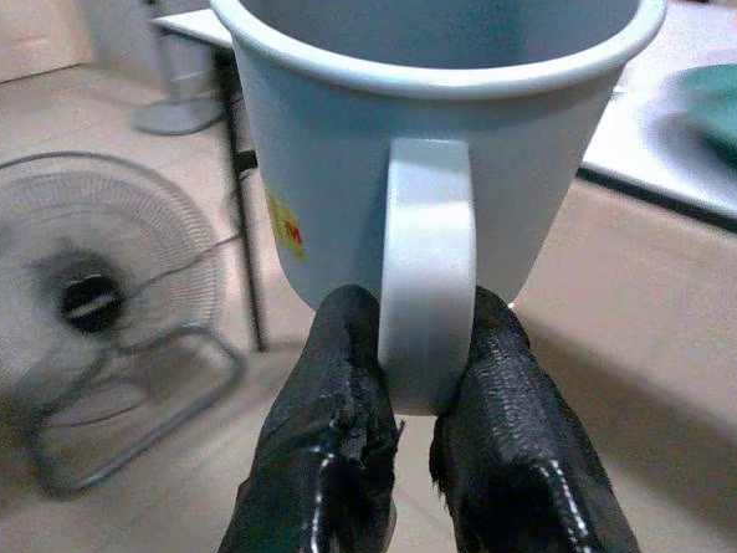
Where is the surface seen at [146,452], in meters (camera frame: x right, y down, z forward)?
(-0.402, 0.318, 0.918)

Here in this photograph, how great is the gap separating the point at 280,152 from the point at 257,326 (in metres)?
0.956

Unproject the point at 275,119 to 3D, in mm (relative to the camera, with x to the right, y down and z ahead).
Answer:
(-17, -29, 93)

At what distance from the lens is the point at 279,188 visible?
110 millimetres

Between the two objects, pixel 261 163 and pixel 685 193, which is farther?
pixel 685 193

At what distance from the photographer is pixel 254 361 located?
1063mm

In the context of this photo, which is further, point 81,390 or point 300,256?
point 81,390

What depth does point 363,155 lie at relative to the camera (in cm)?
8.5

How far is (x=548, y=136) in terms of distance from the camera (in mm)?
87

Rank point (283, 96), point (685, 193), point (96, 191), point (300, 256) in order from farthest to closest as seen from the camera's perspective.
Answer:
1. point (96, 191)
2. point (685, 193)
3. point (300, 256)
4. point (283, 96)

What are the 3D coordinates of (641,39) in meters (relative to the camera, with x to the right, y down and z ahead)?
(0.045, -0.039, 0.081)

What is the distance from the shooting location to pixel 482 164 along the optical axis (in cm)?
8.6

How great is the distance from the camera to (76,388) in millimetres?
923

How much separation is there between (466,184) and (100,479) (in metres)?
1.007

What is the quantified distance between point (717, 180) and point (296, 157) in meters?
0.355

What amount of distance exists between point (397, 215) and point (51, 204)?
846 mm

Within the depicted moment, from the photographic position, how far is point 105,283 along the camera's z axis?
0.763 metres

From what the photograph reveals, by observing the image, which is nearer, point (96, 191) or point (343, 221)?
point (343, 221)

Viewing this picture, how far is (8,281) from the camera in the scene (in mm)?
751

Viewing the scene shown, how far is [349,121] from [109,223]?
82.7cm

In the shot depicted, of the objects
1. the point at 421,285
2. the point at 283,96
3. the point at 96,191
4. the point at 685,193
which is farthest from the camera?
the point at 96,191

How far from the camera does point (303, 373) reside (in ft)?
0.226

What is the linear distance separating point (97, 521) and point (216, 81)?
2.414 feet
